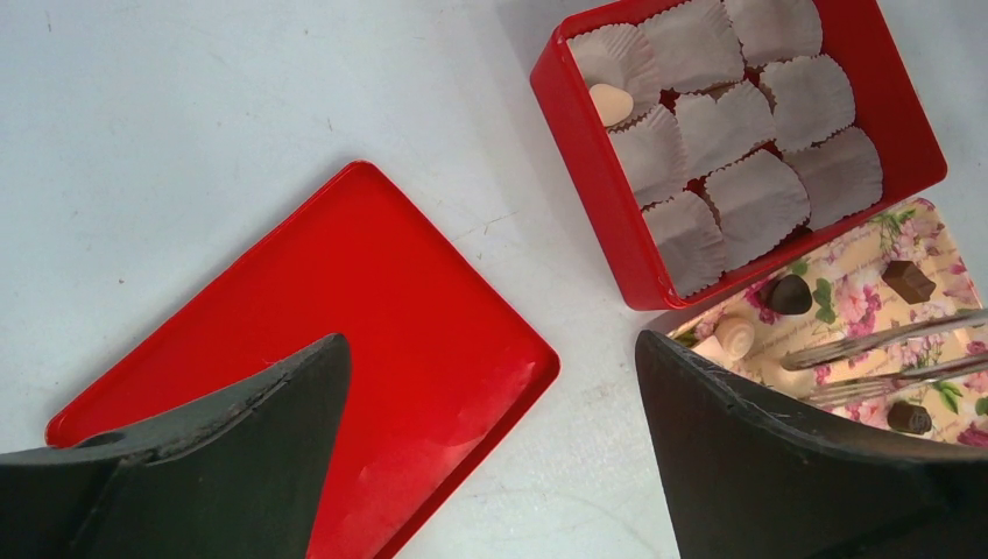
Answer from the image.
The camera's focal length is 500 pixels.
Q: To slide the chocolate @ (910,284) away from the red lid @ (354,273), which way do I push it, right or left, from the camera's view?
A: right
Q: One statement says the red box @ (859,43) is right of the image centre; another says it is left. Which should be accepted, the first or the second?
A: the first
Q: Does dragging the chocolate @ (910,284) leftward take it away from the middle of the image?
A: no
